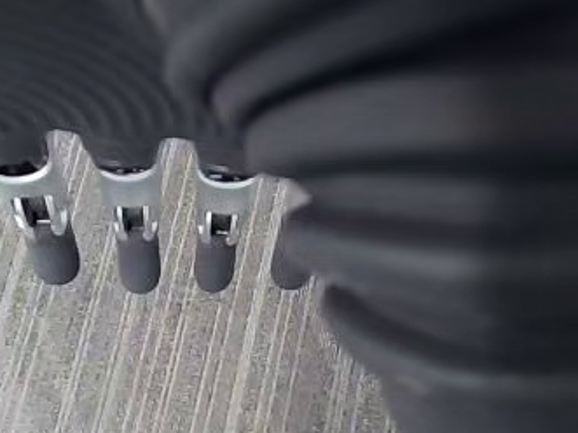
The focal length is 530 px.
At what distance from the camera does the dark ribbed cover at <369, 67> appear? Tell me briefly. It's 65 millimeters away.
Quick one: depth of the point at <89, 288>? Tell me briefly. It's about 614 millimeters away.
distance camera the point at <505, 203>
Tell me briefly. About 66 millimeters.
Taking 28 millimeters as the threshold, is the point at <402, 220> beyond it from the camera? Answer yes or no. yes
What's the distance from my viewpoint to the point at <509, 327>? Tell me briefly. Around 71 millimeters.
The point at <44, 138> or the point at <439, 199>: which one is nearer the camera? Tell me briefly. Looks like the point at <439, 199>.
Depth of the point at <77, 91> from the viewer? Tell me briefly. 86 millimeters, roughly.
